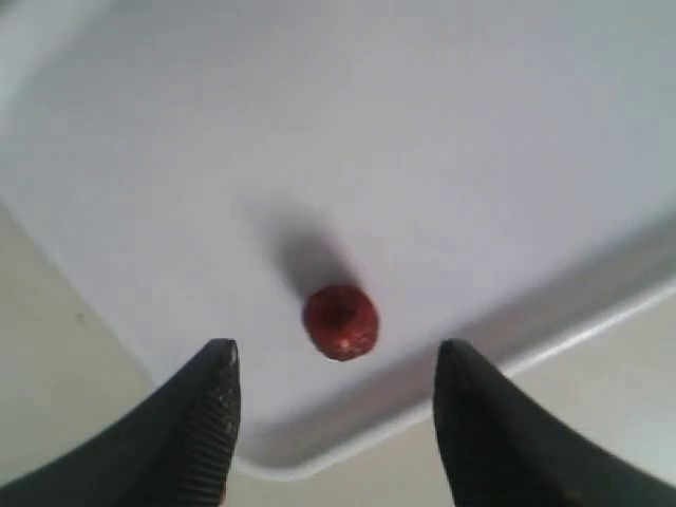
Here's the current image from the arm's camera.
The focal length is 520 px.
**Question:** How far into the scene is the point at x=552, y=204, counting from the camera? Tell me briefly.
**Answer:** Roughly 17.5 centimetres from the viewpoint.

**Question:** Depth estimate for the point at x=133, y=95, please. Tell me briefly.
**Answer:** Estimated at 18.3 centimetres.

**Question:** Distance of the point at x=242, y=176 from the lens? Tell me briefly.
**Answer:** Somewhere near 18.6 centimetres.

**Question:** Let me know the depth of the point at x=155, y=121. Answer in a sentence.
**Answer:** That's 18.5 centimetres.

**Question:** How far does the point at x=465, y=161 lie from the point of view of this shot? Tell me briefly.
**Answer:** Looks like 17.5 centimetres.

